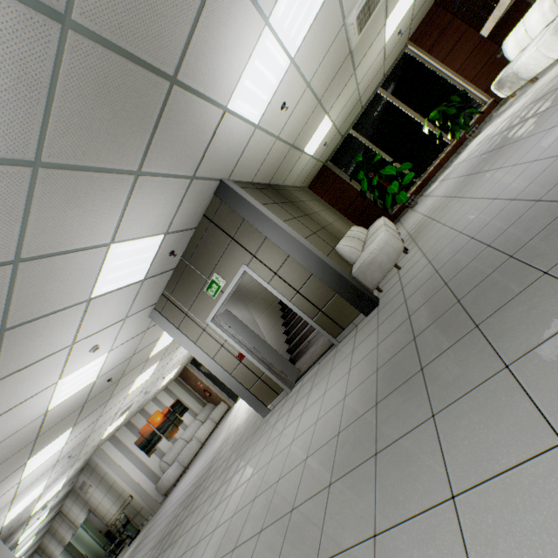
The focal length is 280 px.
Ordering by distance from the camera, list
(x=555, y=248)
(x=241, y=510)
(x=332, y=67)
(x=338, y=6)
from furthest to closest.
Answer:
(x=332, y=67) → (x=338, y=6) → (x=241, y=510) → (x=555, y=248)

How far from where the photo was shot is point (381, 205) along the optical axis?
882 centimetres

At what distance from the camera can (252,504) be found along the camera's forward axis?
3.12 meters

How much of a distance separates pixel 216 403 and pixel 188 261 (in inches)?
470

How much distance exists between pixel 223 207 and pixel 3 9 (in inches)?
133

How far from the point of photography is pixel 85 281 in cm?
356

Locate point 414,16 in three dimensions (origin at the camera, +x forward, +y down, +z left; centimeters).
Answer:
(720, -678, -350)

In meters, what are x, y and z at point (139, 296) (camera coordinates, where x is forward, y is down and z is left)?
(5.12, 0.33, 2.55)

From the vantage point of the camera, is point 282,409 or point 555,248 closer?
point 555,248

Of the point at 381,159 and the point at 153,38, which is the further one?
the point at 381,159

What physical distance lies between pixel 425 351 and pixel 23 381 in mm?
5143

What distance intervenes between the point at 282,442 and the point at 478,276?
305 centimetres

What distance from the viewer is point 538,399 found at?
121 centimetres

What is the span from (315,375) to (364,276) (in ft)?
6.13

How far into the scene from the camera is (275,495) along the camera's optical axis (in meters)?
2.76

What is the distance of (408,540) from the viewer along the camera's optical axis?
127 cm

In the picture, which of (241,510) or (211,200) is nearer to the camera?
(241,510)

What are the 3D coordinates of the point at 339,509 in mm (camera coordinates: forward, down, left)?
(1815, 1501, -394)

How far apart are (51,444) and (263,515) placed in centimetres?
653

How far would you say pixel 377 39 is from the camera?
20.4 feet

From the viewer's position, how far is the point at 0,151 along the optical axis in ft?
6.30

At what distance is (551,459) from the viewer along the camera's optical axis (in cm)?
102

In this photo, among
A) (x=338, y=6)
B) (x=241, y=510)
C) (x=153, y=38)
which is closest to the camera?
(x=153, y=38)
